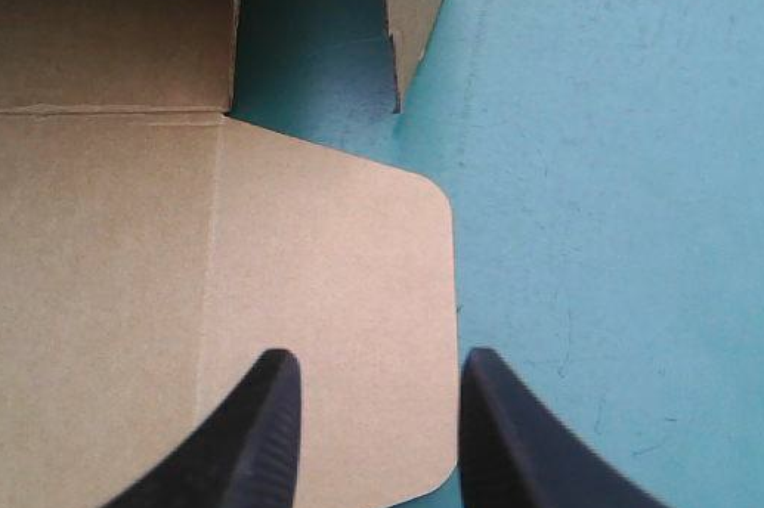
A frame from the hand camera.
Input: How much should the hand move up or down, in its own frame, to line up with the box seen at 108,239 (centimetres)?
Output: down by 4.5
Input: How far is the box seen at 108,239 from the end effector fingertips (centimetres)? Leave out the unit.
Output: 20.9
